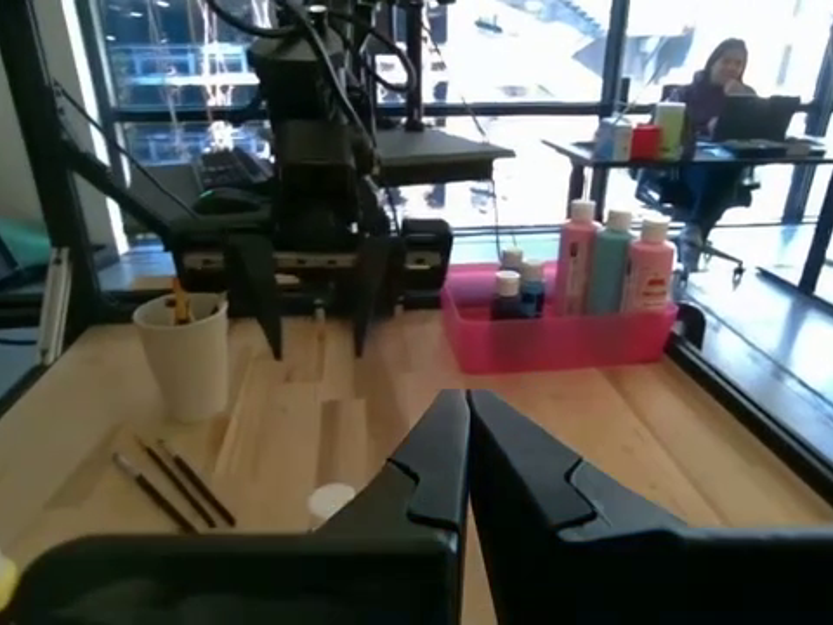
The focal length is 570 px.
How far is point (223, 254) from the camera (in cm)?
35.6
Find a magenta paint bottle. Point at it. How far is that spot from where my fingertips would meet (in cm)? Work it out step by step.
Where the fingertips would meet: pixel (475, 408), depth ≈ 10.9 cm
Magenta paint bottle: pixel (646, 296), depth ≈ 61.6 cm
Ahead = object depth − fingertip depth = 61.6 − 10.9 = 50.7 cm
Right of the fingertips ≈ 23.6 cm
Down from the fingertips ≈ -3.7 cm
Distance = √(ahead² + right² + down²) = √(50.7² + 23.6² + (-3.7)²) = 56.0 cm
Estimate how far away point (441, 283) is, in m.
0.406
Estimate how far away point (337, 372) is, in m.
0.633
